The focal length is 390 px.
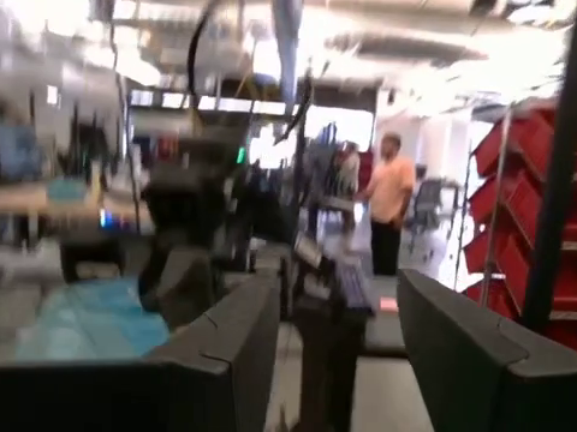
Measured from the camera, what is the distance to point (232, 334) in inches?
2.67

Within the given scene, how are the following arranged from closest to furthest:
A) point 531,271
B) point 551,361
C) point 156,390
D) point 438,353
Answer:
1. point 156,390
2. point 551,361
3. point 438,353
4. point 531,271

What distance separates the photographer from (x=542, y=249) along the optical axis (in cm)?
60.4

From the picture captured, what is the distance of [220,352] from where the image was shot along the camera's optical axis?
0.061m

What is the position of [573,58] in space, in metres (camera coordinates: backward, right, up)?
(-0.571, 0.437, 0.242)

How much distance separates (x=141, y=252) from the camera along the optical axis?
0.276 m

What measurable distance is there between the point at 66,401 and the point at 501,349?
0.060 m

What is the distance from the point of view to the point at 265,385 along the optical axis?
87 millimetres

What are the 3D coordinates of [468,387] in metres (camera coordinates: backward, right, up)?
(-0.067, 0.032, -0.030)

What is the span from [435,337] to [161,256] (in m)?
0.230

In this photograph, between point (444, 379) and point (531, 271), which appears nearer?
point (444, 379)

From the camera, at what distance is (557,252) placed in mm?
601

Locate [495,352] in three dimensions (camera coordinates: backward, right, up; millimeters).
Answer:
(-60, 33, -22)

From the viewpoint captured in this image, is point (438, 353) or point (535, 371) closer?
point (535, 371)

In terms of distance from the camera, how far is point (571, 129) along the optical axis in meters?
0.577

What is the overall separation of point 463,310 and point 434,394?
0.064 feet

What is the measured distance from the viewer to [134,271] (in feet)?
0.863

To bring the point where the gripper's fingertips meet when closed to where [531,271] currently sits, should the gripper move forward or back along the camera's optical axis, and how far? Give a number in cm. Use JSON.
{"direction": "forward", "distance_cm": 51.0}

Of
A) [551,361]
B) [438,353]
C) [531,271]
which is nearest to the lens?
[551,361]

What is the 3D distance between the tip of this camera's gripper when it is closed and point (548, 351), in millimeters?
56

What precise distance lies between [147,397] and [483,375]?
2.08 inches

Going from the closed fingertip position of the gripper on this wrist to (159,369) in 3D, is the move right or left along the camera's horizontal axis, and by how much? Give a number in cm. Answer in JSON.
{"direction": "left", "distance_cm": 2.8}

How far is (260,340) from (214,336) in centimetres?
1.6

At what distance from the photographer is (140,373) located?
0.035 metres

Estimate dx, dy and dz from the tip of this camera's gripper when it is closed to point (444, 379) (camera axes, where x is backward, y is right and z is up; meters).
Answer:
(0.033, 0.016, -0.013)
